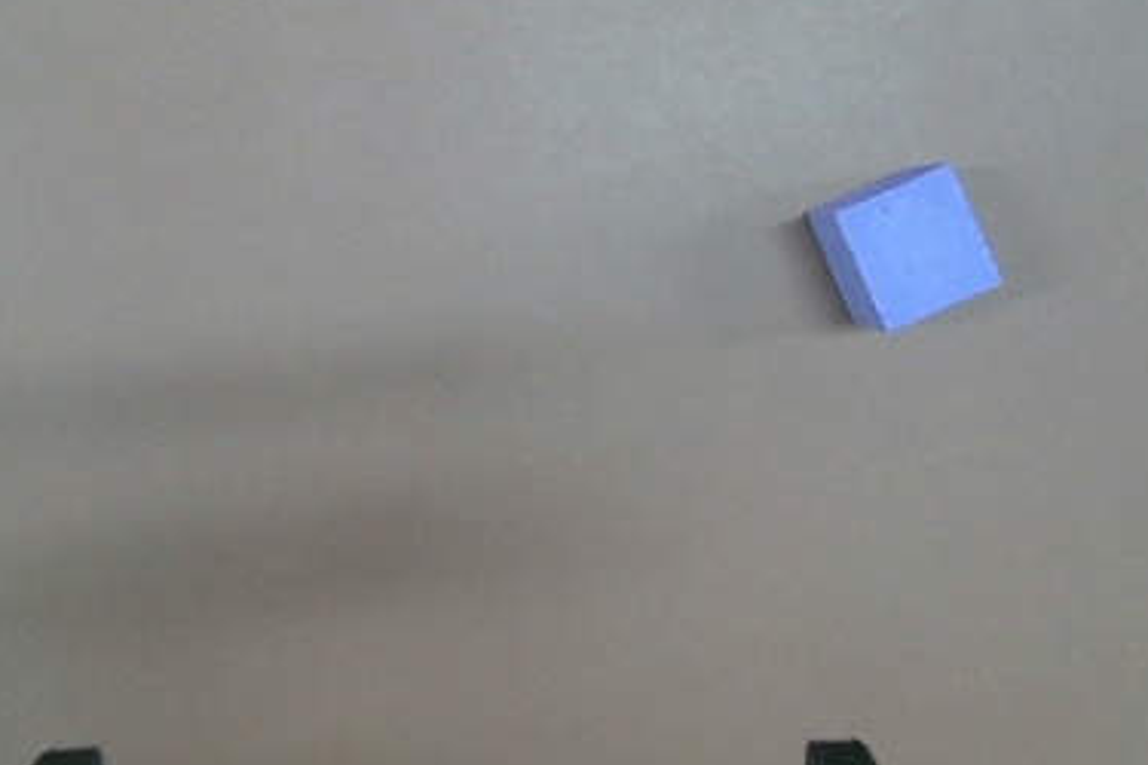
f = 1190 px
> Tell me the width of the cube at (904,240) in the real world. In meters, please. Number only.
0.068
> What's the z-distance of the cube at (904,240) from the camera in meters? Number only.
0.540
